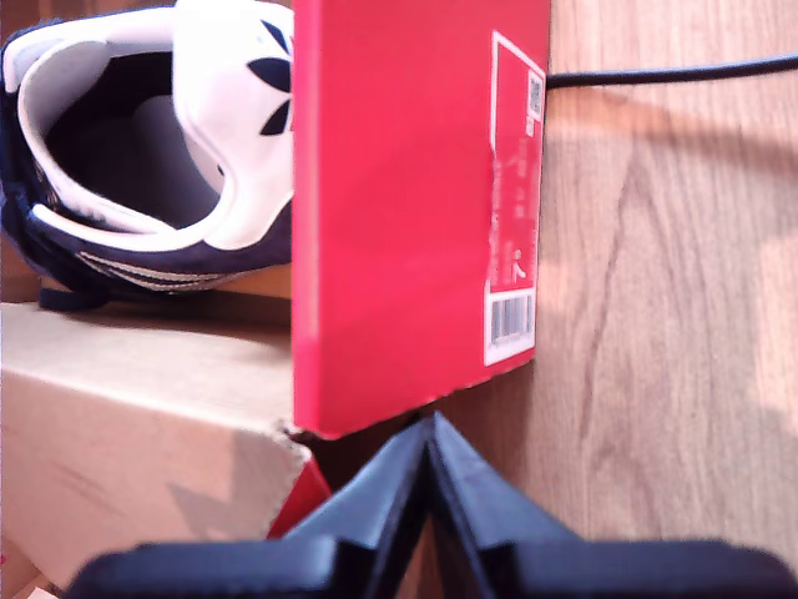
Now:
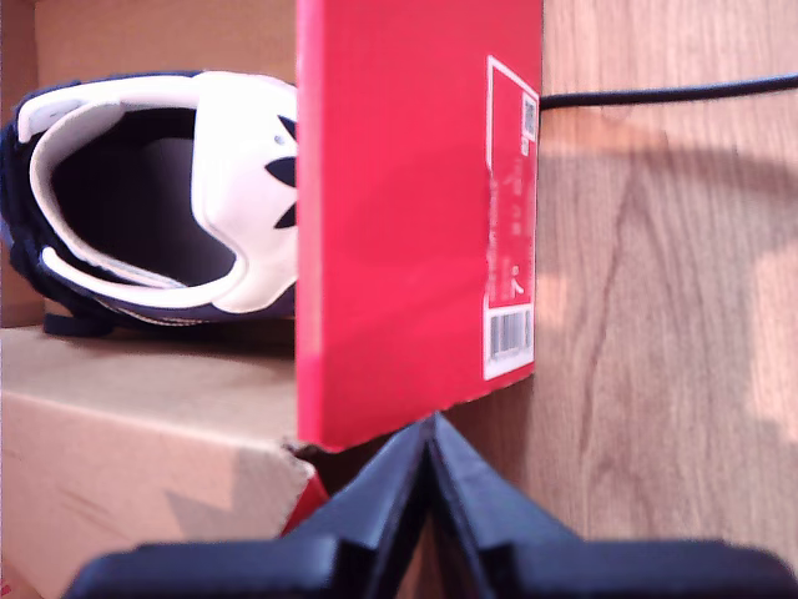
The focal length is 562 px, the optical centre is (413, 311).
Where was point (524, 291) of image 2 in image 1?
[526, 275]
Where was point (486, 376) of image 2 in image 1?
[487, 361]
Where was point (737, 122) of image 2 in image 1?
[742, 102]
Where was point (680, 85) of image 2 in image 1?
[683, 65]
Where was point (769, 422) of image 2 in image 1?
[772, 408]
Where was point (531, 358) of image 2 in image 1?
[532, 344]
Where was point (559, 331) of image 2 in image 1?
[559, 316]
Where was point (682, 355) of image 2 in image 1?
[684, 340]
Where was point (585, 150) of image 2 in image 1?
[586, 131]
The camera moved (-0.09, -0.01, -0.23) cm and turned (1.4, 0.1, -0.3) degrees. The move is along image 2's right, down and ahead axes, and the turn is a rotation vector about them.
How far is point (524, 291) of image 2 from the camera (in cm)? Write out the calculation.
Match in image 1: (526, 275)
Lens distortion: small
With the camera's turn undone = (526, 275) rotated by (-1.4, -0.1, 0.3) degrees = (525, 289)
Parallax in y = 289 − 291 = -2 px, too small to triangulate
Depth by eye ≈ 17.6 cm
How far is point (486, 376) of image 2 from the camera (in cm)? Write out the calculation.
Match in image 1: (487, 361)
Lens distortion: small
With the camera's turn undone = (487, 361) rotated by (-1.4, -0.1, 0.3) degrees = (486, 375)
Parallax in y = 375 − 376 = -1 px, too small to triangulate
Depth by eye ≈ 15.5 cm
